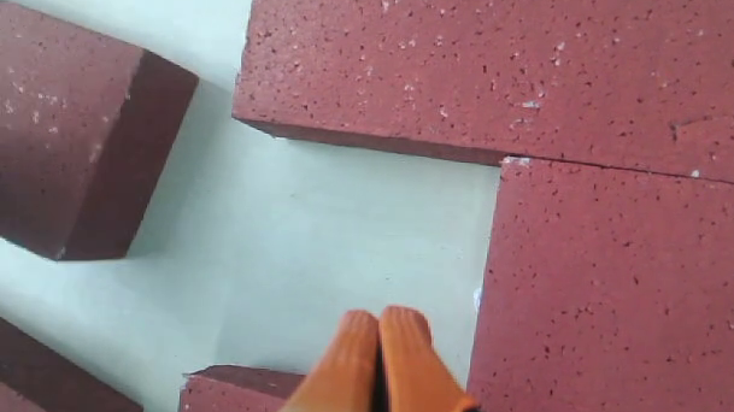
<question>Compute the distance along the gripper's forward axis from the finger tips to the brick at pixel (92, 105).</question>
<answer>0.197 m</answer>
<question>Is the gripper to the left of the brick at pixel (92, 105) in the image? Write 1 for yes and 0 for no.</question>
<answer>0</answer>
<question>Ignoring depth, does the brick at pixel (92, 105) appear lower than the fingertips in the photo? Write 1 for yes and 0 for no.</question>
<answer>0</answer>
